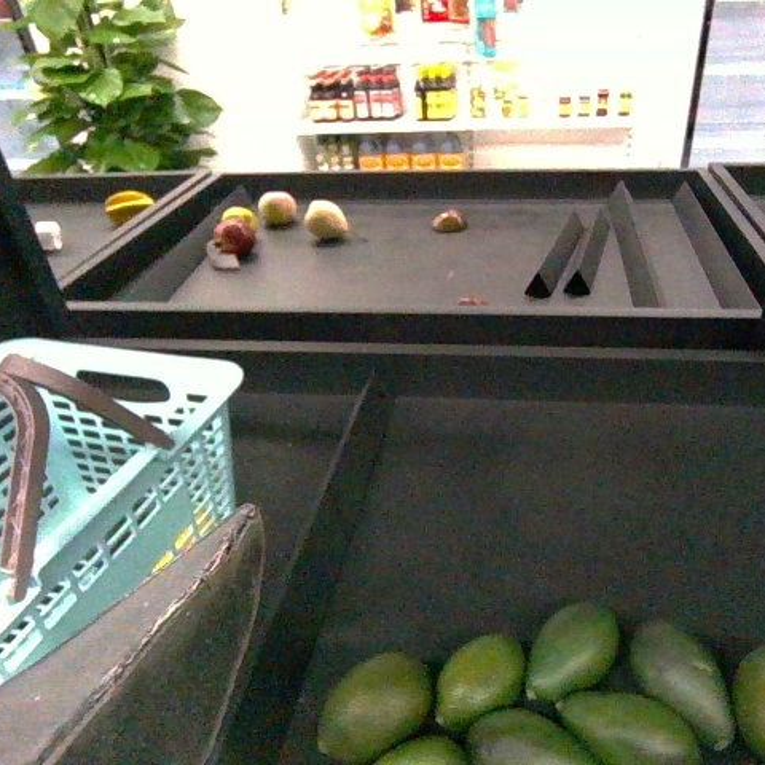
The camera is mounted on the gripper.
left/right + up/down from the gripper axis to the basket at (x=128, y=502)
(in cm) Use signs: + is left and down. (+23.8, +20.7)
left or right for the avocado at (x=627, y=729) right
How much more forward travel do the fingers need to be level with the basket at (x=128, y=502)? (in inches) 9.9
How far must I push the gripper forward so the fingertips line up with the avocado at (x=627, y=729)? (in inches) 7.3
